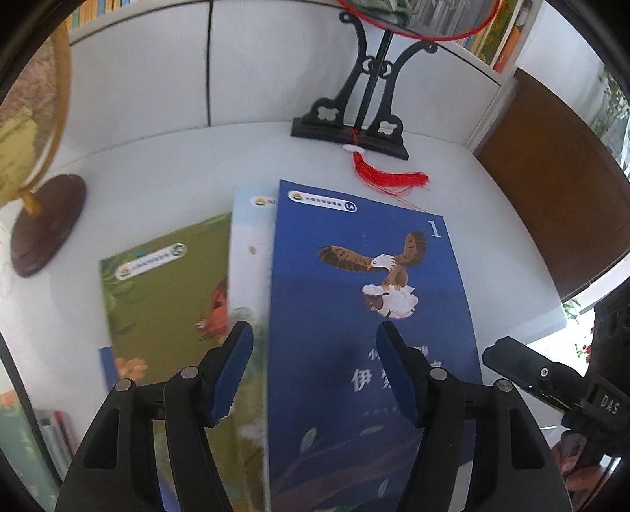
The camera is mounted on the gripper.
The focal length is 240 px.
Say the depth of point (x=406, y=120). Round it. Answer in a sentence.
Point (x=406, y=120) sits 13 in from the camera.
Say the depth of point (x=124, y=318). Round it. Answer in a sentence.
Point (x=124, y=318) sits 5 in from the camera.
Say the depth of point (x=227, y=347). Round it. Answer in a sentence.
Point (x=227, y=347) sits 4 in from the camera.
